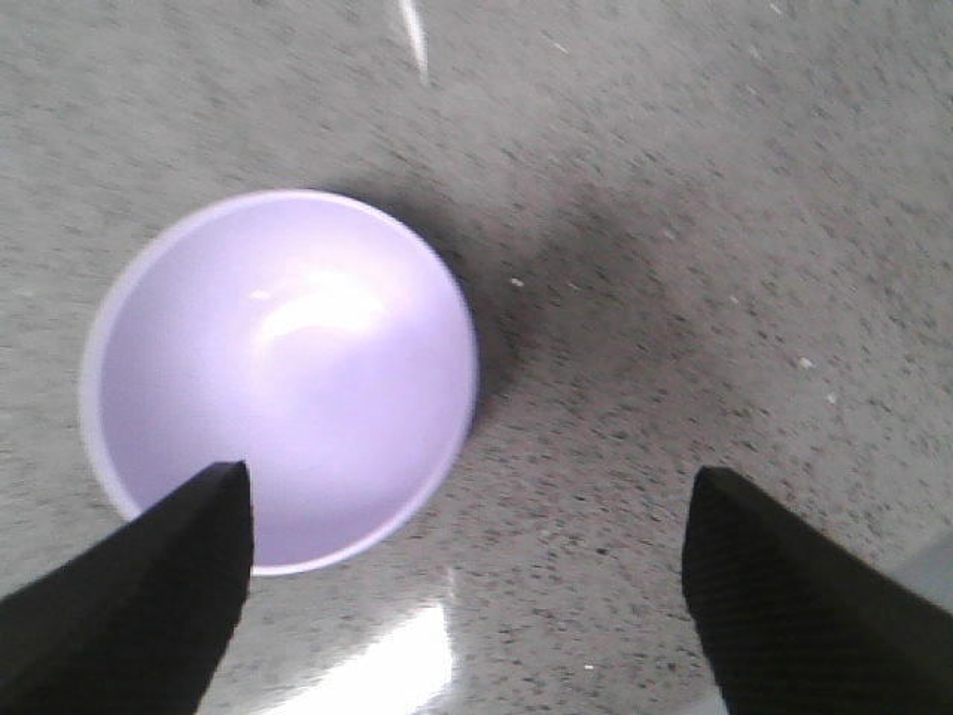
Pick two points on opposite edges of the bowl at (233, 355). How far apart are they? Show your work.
Real span ~ 13.2 cm
Opposite edges: (105, 300), (458, 452)
Span in the image = sqrt((458 - 105)**2 + (452 - 300)**2) = 384 px
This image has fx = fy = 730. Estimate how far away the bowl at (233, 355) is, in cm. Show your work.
Depth = focal length * real span / span in the image = 730 * 13.2 / 384 = 25.1 cm
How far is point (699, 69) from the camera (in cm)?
30.0
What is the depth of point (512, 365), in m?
0.280
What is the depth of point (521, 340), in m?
0.281
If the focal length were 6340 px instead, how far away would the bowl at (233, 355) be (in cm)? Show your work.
Depth = focal length * real span / span in the image = 6340 * 13.2 / 384 = 217.9 cm
